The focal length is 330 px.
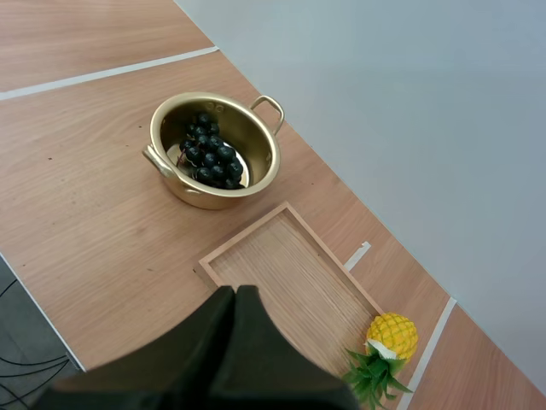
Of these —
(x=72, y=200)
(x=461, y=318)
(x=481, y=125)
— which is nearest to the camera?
(x=72, y=200)

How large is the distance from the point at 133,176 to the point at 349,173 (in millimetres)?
338

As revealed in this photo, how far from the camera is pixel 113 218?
381 mm

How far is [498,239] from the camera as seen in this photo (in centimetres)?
44.8

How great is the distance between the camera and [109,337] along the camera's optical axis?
0.320m

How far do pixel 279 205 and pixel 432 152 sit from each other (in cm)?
22.3

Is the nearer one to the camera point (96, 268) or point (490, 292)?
point (96, 268)

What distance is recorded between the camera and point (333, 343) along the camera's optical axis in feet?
1.327

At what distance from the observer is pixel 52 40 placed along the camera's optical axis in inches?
18.64

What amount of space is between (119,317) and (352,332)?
277 mm

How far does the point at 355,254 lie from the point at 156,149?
0.319 meters

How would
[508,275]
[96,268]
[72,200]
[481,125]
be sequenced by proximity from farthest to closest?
[508,275] → [481,125] → [72,200] → [96,268]

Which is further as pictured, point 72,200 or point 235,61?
point 235,61

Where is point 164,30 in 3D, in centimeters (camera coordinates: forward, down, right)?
(58.7, -31.9, -19.9)

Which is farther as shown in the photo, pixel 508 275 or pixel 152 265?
pixel 508 275

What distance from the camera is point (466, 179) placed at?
439mm

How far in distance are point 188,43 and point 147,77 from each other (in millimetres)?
133

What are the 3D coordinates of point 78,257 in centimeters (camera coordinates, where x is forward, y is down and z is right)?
(34.5, 5.2, -20.6)

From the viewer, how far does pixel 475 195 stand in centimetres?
44.1

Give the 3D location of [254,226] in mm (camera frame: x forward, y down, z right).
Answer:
(426, 24, -26)

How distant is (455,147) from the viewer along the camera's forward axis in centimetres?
43.0

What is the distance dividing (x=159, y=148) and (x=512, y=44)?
395mm

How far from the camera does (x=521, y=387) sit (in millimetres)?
501
